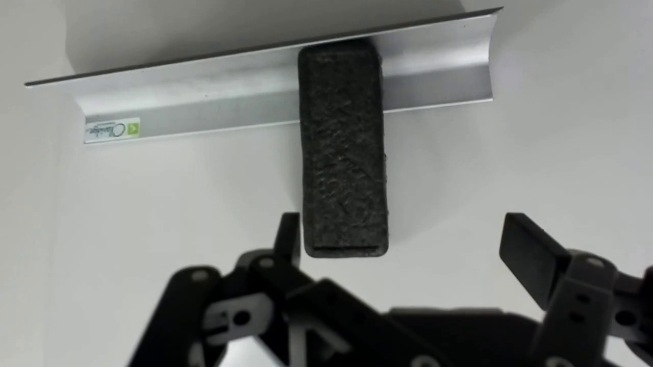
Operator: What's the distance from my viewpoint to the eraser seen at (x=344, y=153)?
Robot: 21.9 cm
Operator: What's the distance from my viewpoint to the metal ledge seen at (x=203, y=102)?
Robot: 28.5 cm
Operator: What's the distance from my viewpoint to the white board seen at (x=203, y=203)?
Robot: 28.3 cm
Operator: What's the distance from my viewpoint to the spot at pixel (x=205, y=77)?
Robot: 26.4 cm
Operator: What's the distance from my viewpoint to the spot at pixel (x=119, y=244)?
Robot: 29.7 cm
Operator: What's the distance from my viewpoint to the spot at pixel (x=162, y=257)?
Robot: 28.7 cm
